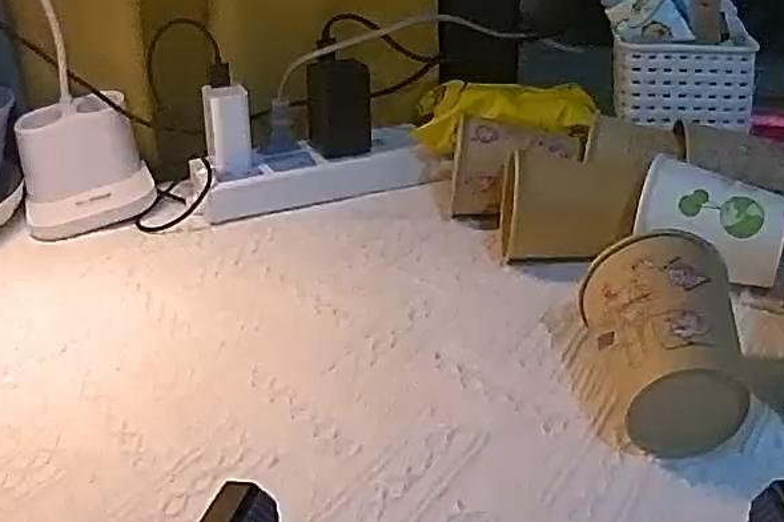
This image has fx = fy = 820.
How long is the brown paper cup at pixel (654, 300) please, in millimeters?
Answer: roughly 100 millimeters
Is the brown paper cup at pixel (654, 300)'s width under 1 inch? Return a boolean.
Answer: false
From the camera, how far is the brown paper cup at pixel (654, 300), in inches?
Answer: roughly 13.5 inches
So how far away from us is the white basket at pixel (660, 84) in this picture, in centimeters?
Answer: roughly 55.5 centimeters
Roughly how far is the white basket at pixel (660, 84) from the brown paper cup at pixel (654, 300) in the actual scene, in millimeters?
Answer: roughly 260 millimeters
